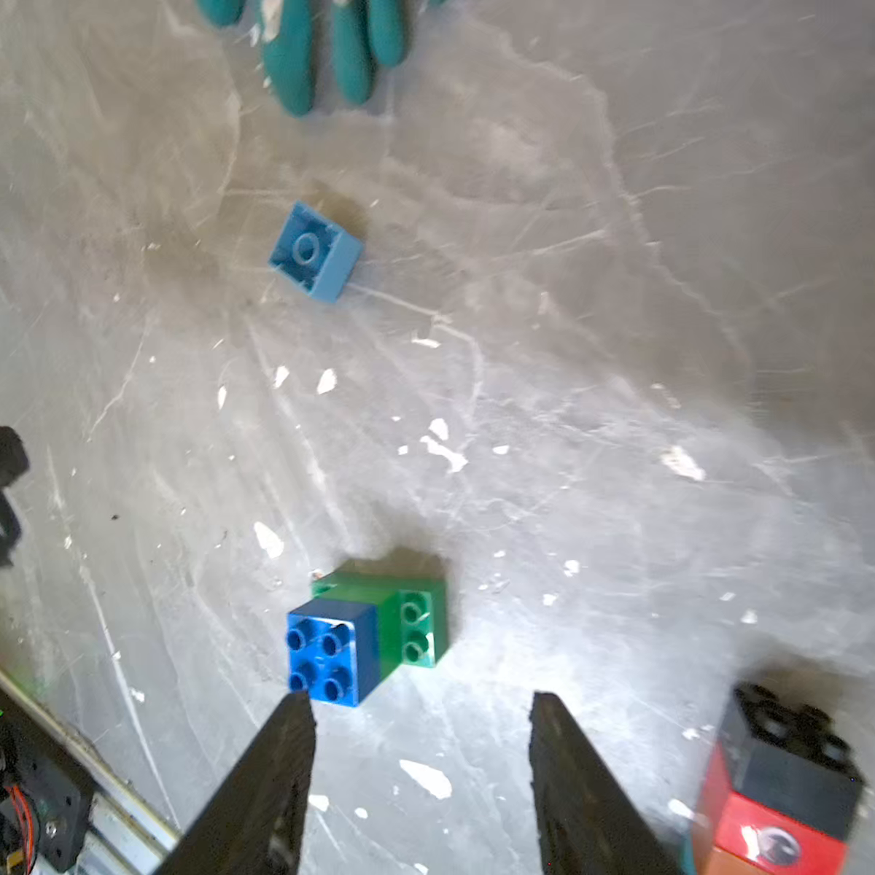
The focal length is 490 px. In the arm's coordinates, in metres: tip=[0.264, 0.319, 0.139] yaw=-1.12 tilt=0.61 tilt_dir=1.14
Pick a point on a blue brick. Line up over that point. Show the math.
Blue brick: at (315, 257)
Spot straight below the gripper: (538, 564)
Gap right in the picture ≈ -0.097 m
Gap up in the picture ≈ 0.129 m
Picture right, in the arm's axes = (cos(yaw), sin(yaw)) = (cos(-1.12), sin(-1.12)) = (0.436, -0.900)
Picture up, in the arm's axes = (-sin(yaw), cos(yaw)) = (0.900, 0.436)
Move = gap right * picture right + gap up * picture up = -0.097 * (0.436, -0.900) + 0.129 * (0.900, 0.436) = (0.074, 0.144) m
New position = tip + move = (0.264, 0.319) + (0.074, 0.144) = (0.338, 0.463) m
Distance to move = sqrt(0.074^2 + 0.144^2) = 0.162 m
Already lined up (within 0.02 m)? 0.162 >= 0.02, so no
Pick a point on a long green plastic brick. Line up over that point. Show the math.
Long green plastic brick: at (421, 615)
Spot straight below the gripper: (538, 564)
Gap right in the picture ≈ -0.045 m
Gap up in the picture ≈ -0.020 m
Picture right, in the arm's axes = (cos(yaw), sin(yaw)) = (cos(-1.12), sin(-1.12)) = (0.436, -0.900)
Picture up, in the arm's axes = (-sin(yaw), cos(yaw)) = (0.900, 0.436)
Move = gap right * picture right + gap up * picture up = -0.045 * (0.436, -0.900) + (-0.020) * (0.900, 0.436) = (-0.038, 0.032) m
New position = tip + move = (0.264, 0.319) + (-0.038, 0.032) = (0.226, 0.351) m
Distance to move = sqrt((-0.038)^2 + 0.032^2) = 0.050 m
Already lined up (within 0.02 m)? 0.050 >= 0.02, so no
